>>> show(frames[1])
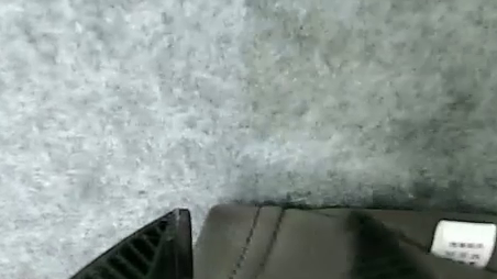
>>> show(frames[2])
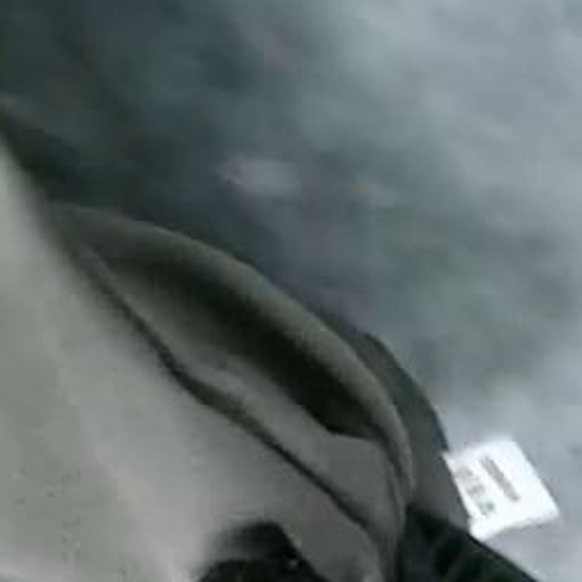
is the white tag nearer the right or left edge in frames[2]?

right

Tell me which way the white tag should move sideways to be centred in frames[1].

left

